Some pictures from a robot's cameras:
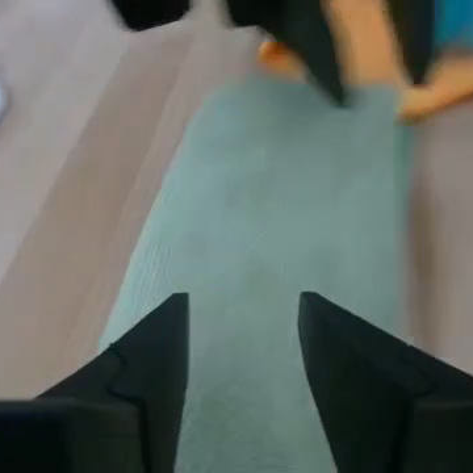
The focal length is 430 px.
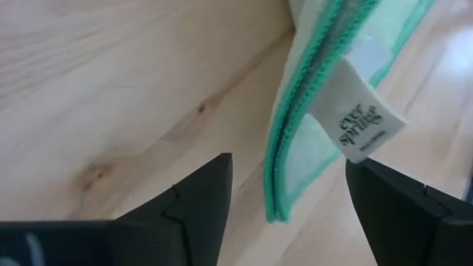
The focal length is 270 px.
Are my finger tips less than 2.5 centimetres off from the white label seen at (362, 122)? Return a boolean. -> False
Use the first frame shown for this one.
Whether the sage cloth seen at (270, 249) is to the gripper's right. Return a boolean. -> True
